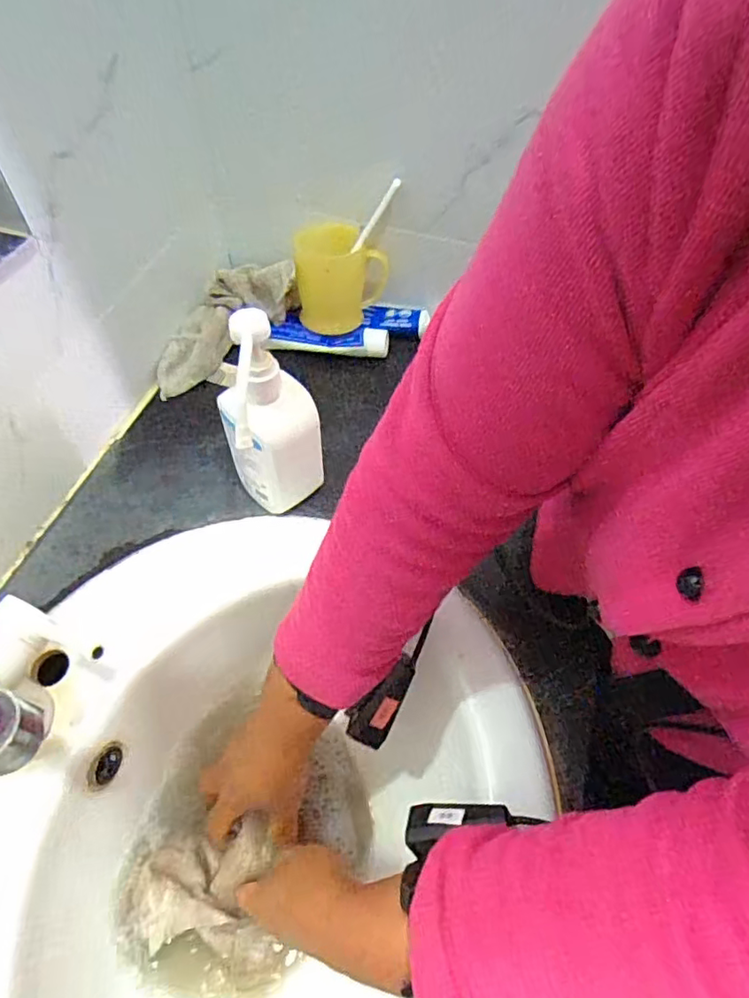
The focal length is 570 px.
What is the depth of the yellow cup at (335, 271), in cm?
65.6
